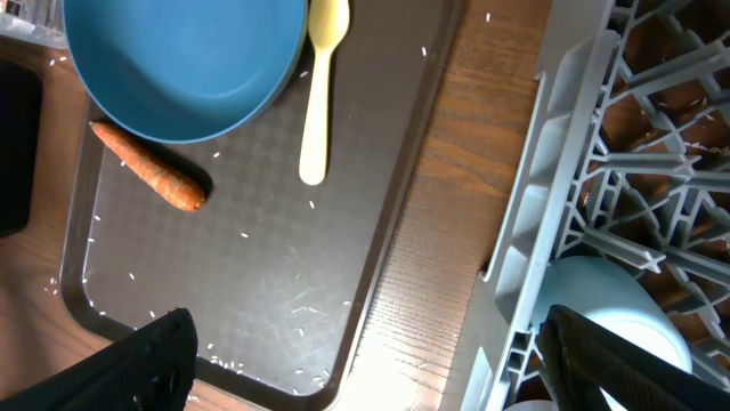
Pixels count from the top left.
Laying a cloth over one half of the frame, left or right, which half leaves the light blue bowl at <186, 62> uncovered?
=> Right
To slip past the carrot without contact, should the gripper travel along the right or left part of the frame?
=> Right
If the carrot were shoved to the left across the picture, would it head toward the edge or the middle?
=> The edge
